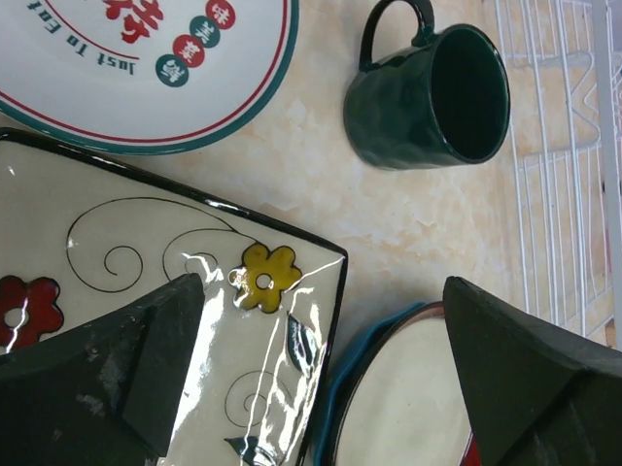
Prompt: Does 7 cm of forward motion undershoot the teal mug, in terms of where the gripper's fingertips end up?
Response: Yes

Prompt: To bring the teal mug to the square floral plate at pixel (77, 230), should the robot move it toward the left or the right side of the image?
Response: Left

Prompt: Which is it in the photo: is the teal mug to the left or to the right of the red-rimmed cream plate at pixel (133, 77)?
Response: Right

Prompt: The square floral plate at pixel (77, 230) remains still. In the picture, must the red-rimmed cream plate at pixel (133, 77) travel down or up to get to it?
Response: Down

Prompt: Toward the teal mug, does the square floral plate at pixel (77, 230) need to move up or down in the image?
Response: Up

